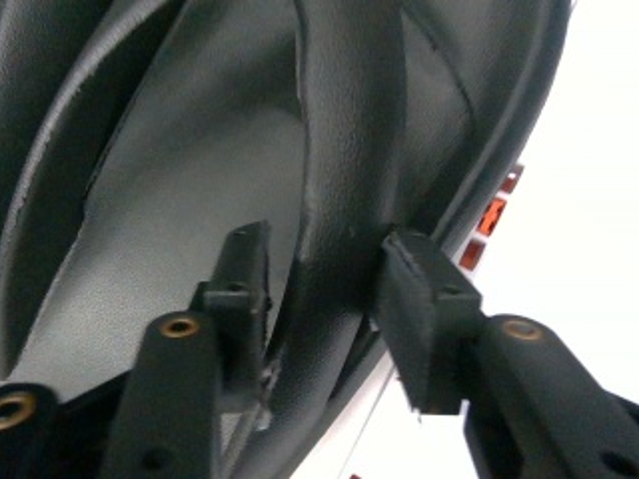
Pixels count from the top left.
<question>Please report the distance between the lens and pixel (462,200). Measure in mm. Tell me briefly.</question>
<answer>110 mm, roughly.</answer>
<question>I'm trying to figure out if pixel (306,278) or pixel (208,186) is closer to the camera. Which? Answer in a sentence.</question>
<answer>Pretty sure it's pixel (306,278).</answer>
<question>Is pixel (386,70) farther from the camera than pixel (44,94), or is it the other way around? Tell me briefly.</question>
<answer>pixel (44,94)</answer>
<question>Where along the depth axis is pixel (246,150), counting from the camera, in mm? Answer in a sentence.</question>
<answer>I'd say 138 mm.</answer>
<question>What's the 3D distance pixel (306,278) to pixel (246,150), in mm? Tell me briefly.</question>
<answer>Around 63 mm.</answer>
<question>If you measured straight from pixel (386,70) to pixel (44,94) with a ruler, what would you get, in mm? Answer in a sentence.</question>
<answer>It comes to 92 mm.</answer>
